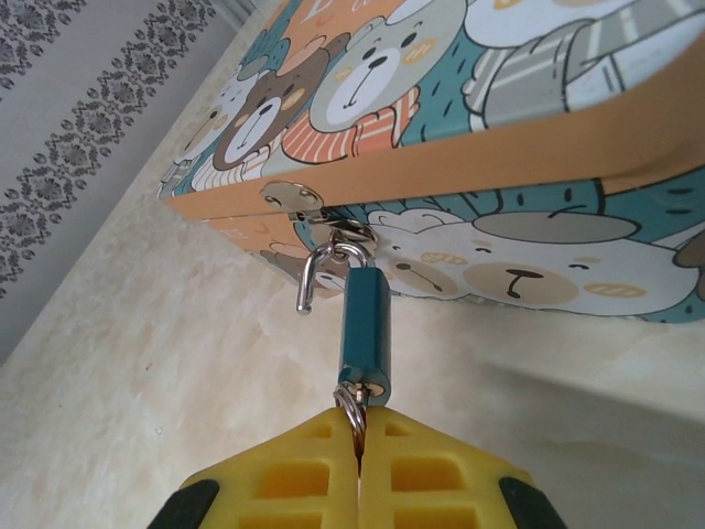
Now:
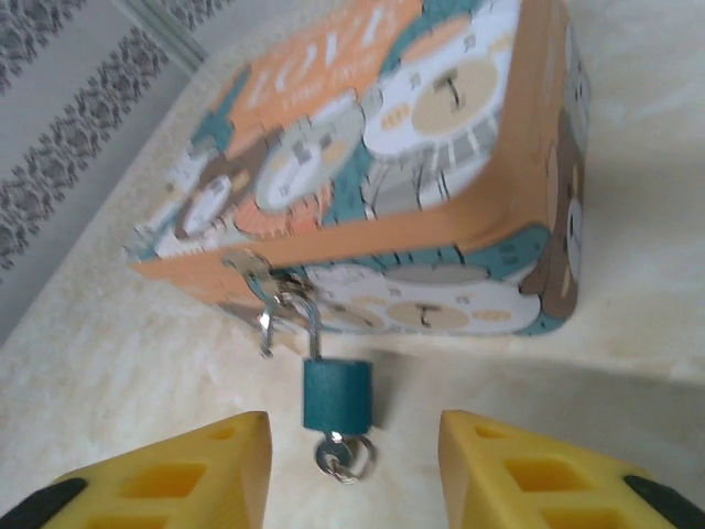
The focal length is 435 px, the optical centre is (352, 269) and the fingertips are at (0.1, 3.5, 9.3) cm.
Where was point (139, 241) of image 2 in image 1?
[177, 175]
